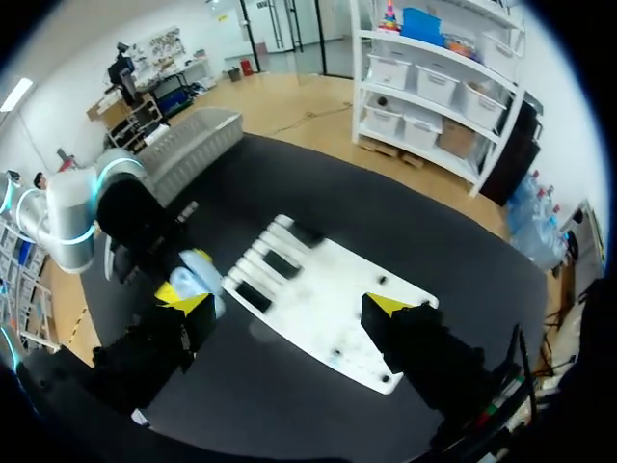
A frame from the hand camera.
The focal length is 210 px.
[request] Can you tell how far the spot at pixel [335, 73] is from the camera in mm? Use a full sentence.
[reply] In camera coordinates, the spot at pixel [335, 73] has a depth of 2658 millimeters.
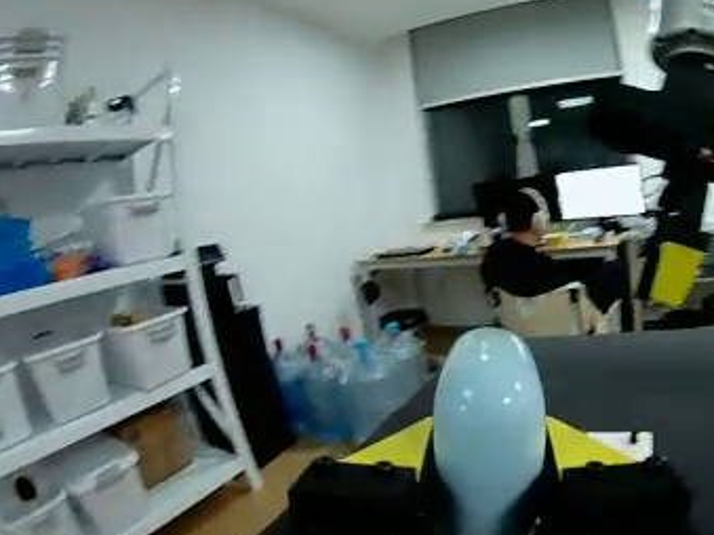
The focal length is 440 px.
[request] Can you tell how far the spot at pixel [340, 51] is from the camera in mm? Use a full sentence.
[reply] In camera coordinates, the spot at pixel [340, 51] has a depth of 3028 millimeters.
